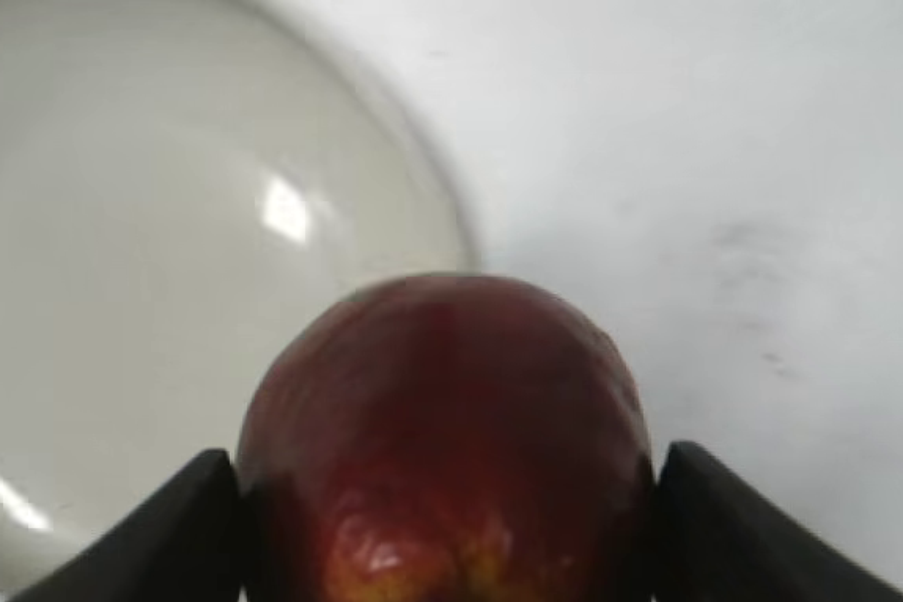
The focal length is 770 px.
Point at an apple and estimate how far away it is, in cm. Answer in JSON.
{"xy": [444, 464], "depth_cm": 9.7}
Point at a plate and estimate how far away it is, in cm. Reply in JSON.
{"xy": [178, 181], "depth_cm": 24.5}
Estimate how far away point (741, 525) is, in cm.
9.4
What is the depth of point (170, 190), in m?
0.246
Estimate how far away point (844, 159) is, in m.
0.221
